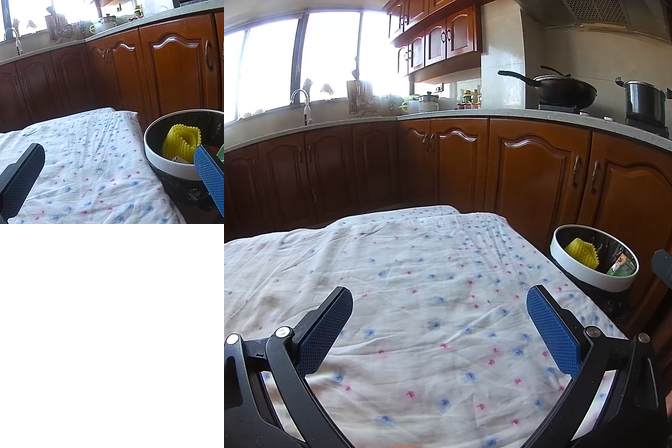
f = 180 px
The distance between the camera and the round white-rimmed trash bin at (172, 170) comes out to 24 centimeters.
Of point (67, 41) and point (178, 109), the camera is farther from point (67, 41).
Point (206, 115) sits 37 centimeters from the camera.
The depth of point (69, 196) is 26 centimeters.
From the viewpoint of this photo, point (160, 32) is 71 centimeters away.
